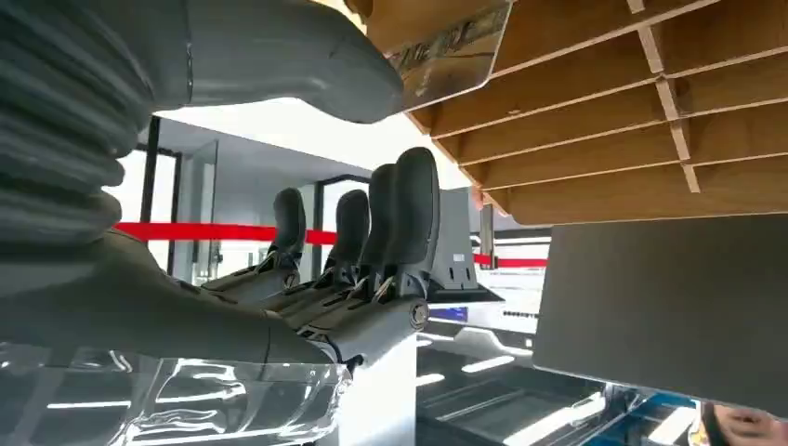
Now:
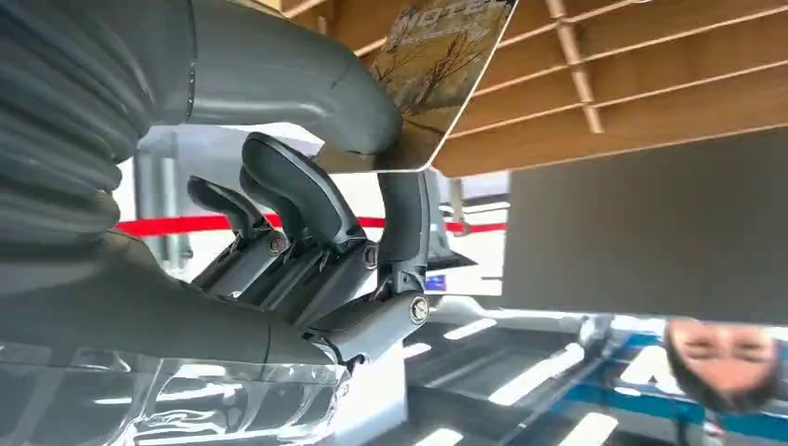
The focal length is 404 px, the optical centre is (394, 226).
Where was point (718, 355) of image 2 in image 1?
[767, 434]
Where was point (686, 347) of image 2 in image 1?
[729, 421]
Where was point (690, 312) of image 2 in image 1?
[763, 402]
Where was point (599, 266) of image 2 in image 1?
[650, 331]
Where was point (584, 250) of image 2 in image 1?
[633, 311]
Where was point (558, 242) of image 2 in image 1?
[604, 298]
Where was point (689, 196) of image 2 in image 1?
[764, 265]
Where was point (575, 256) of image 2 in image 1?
[622, 317]
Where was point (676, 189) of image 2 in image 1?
[748, 254]
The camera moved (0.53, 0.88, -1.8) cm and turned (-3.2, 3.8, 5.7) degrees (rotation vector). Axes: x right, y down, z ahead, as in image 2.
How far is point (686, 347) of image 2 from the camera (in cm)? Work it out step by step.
In image 1: (729, 421)
Lens distortion: small
Corrected for the turn = (729, 421) rotated by (3.2, -3.8, -5.7) degrees = (695, 355)
Disparity in x = 695 - 686 = 9 px, too small to triangulate
Estimated depth ≈ 71.2 cm
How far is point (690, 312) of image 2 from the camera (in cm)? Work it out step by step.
In image 1: (763, 402)
Lens distortion: small
Corrected for the turn = (763, 402) rotated by (3.2, -3.8, -5.7) degrees = (723, 334)
Disparity in x = 723 - 690 = 33 px
Pixels from centre = 723 - 394 = 329 px
Depth = (focal length * move right - pixels from centre * move ahead) / disparity = (404 * 0.53 - 329 * (-1.8)) / 33 = (214.12 - (-592.2)) / 33 = 806.32 / 33 = 24.4 cm
